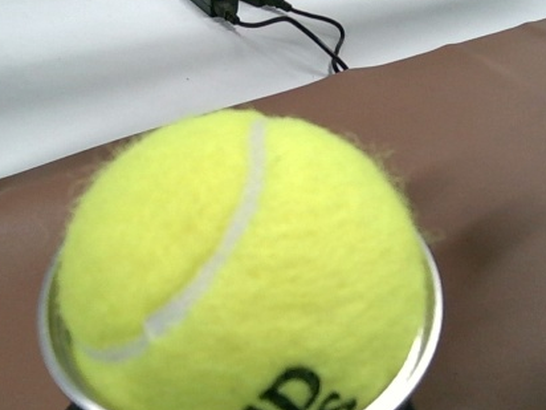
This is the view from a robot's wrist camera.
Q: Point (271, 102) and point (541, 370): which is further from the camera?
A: point (271, 102)
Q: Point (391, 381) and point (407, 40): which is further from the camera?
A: point (407, 40)
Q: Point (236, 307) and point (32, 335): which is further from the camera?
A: point (32, 335)
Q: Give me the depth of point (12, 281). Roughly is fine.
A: around 337 mm
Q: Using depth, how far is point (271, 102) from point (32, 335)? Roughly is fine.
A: around 330 mm
